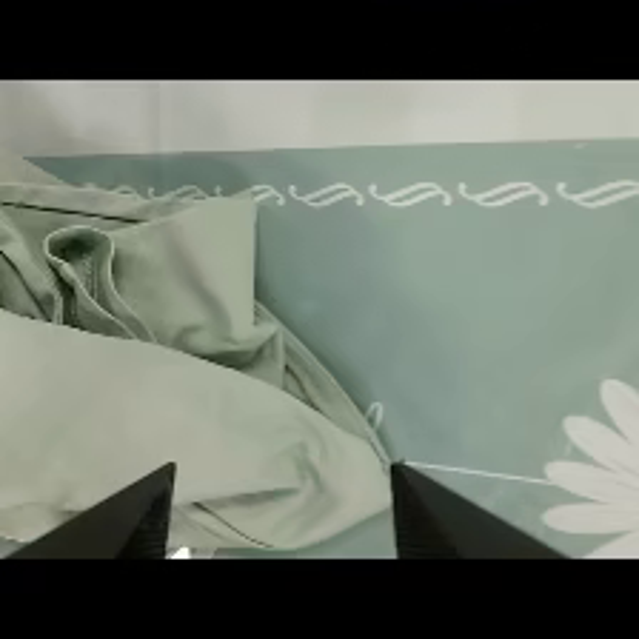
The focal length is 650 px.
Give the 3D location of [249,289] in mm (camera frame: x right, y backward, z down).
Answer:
(-12, -292, -30)

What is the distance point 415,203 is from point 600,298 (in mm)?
79

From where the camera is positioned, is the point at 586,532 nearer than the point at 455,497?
No

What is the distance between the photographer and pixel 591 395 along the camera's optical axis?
0.255 metres

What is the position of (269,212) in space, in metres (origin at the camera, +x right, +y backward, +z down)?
(-0.003, -0.286, -0.063)

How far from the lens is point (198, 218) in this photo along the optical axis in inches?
11.43

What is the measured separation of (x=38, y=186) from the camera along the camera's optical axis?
12.15 inches

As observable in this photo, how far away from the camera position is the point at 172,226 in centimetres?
29.2

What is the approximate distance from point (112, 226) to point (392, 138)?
132 millimetres

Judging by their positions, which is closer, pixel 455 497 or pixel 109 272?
pixel 455 497

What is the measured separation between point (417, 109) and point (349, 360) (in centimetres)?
10.6

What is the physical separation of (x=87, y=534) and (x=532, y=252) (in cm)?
19.4

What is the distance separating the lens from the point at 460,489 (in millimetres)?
282

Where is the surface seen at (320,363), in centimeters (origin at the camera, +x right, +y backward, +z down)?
(2.0, -29.3, 0.3)

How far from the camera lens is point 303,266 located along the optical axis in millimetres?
286

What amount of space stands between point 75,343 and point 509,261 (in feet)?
0.576

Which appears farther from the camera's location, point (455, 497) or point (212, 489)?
point (212, 489)

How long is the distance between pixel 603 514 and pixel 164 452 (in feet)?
0.588

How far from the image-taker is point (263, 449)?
0.277m

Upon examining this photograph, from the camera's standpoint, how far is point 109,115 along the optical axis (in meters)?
0.301

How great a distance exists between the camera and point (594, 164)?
0.237 metres
